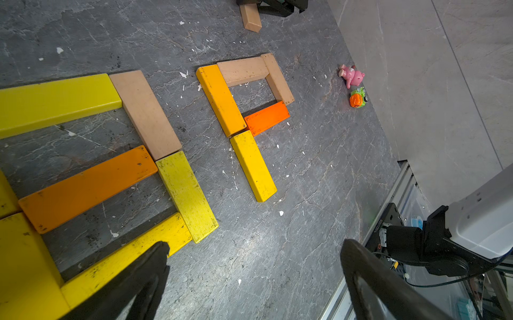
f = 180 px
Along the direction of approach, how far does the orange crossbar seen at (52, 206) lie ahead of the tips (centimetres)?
The orange crossbar seen at (52, 206) is 4.2 cm ahead.
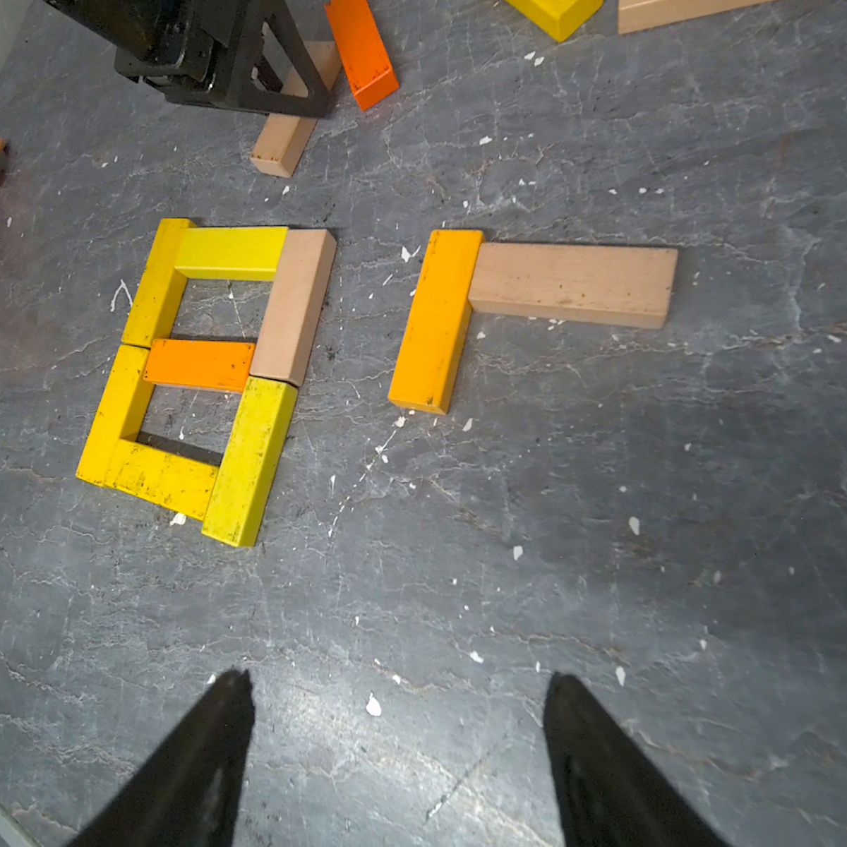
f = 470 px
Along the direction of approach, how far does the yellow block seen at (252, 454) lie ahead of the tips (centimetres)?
The yellow block seen at (252, 454) is 17.2 cm ahead.
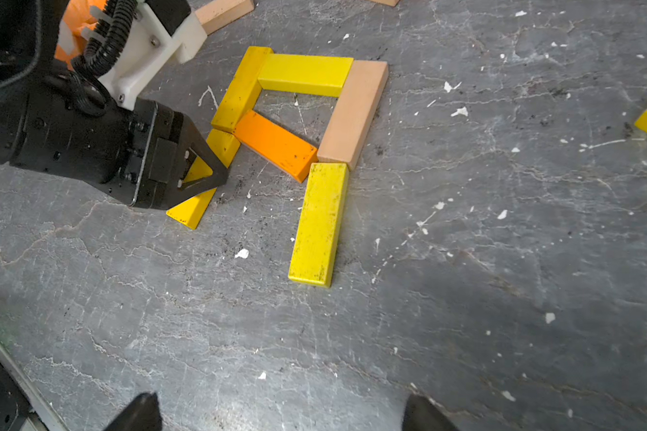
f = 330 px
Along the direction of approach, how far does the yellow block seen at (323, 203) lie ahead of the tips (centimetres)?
The yellow block seen at (323, 203) is 16.7 cm ahead.
